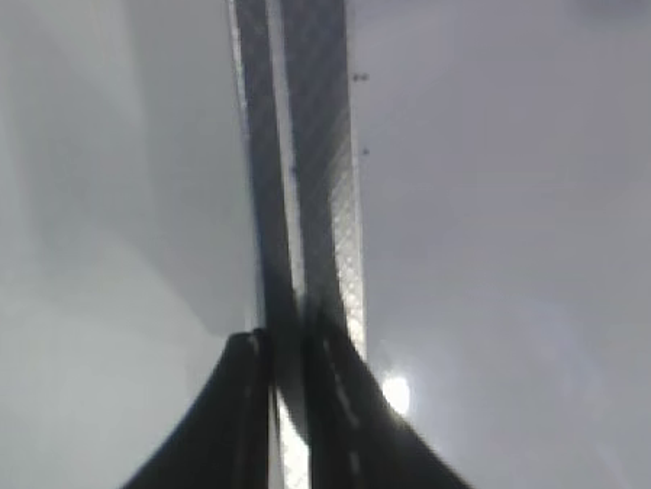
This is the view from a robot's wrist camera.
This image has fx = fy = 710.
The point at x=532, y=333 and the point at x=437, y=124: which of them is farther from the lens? the point at x=532, y=333
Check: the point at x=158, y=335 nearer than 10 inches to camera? yes
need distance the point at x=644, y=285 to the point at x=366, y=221 2.4 inches
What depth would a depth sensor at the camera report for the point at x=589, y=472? 6.5 inches
